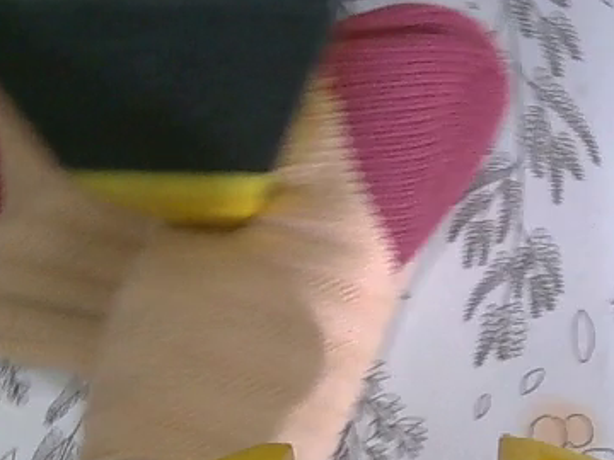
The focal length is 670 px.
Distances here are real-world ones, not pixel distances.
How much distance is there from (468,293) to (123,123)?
83 millimetres

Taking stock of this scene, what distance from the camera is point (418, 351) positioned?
0.147m

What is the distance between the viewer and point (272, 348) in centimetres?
11.9

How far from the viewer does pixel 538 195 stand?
15.2 centimetres

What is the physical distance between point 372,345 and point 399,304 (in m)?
0.026

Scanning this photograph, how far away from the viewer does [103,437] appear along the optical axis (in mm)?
121

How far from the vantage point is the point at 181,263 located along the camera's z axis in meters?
0.126

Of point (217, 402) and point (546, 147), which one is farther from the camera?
point (546, 147)

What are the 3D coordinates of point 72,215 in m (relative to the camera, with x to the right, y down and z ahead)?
(-0.050, -0.003, 0.148)

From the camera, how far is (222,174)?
0.369 feet

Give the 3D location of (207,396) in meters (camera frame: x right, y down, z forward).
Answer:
(-0.017, 0.029, 0.119)

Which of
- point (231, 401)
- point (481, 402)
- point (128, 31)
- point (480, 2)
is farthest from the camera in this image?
point (480, 2)

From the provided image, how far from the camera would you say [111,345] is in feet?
0.415

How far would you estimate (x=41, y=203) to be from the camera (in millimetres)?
152

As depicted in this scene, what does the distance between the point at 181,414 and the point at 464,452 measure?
0.198ft

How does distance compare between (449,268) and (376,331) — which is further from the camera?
(449,268)

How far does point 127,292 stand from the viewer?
0.130 m

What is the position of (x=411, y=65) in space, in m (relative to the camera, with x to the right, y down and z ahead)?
(0.019, -0.029, 0.116)

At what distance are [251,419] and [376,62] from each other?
2.60 inches

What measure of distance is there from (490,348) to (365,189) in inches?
2.03

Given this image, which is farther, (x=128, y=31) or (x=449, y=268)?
(x=449, y=268)

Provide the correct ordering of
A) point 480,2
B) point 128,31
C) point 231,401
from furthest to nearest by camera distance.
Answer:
point 480,2
point 231,401
point 128,31

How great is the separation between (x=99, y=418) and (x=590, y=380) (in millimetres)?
99
